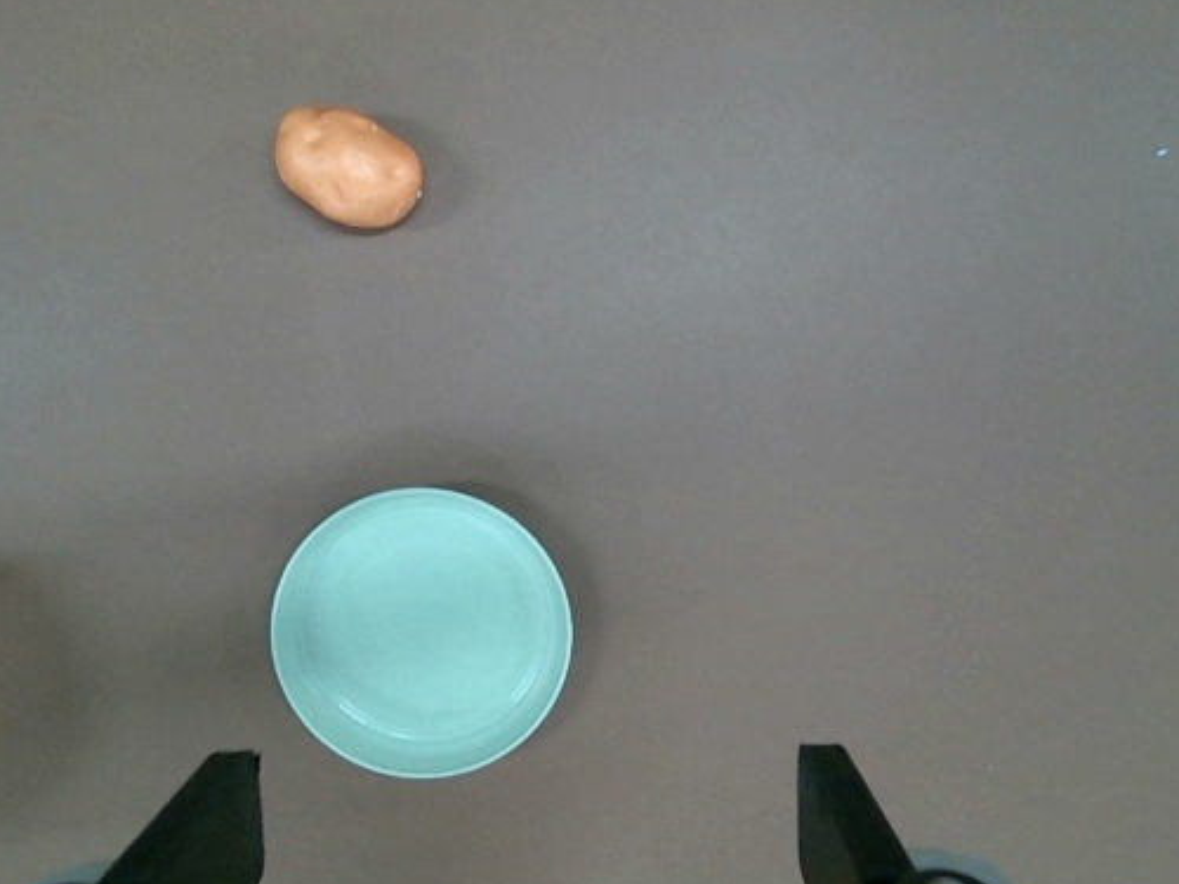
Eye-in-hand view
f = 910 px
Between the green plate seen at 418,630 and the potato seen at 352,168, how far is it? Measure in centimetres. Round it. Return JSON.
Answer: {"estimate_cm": 30}
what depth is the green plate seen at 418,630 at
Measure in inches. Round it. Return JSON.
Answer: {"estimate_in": 24}
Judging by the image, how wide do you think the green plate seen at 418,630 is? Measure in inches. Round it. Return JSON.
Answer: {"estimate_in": 8}
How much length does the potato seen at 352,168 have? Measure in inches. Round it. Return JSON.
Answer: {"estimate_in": 4}
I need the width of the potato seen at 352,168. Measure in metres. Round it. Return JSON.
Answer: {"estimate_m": 0.07}
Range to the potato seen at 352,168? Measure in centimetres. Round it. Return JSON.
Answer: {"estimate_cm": 54}
